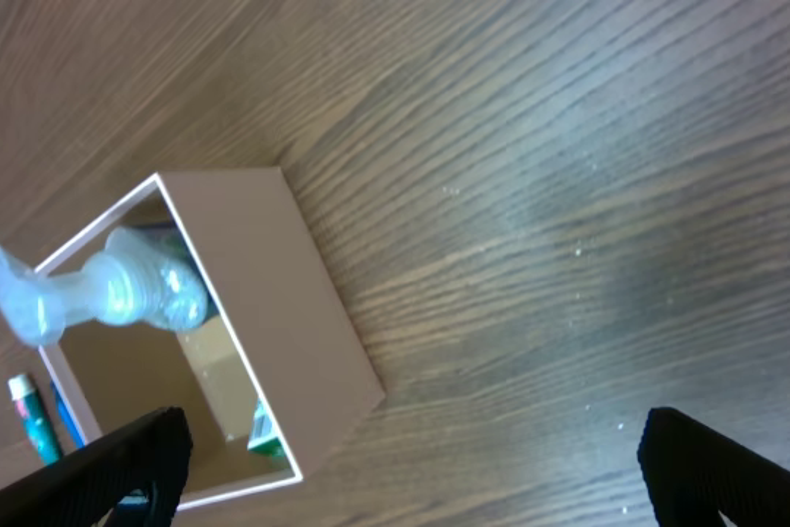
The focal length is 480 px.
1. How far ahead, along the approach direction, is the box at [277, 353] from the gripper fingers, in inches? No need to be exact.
about 6 in
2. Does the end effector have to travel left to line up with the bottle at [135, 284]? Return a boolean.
true
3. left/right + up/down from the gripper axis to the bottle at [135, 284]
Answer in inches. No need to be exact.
6 in left, 2 in down
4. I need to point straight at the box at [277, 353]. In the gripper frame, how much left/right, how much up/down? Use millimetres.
77 mm left, 92 mm down
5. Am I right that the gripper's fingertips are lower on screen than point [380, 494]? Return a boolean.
false
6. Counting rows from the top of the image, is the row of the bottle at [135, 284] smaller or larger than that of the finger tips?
smaller
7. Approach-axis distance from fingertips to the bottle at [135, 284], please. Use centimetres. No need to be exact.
about 15 cm
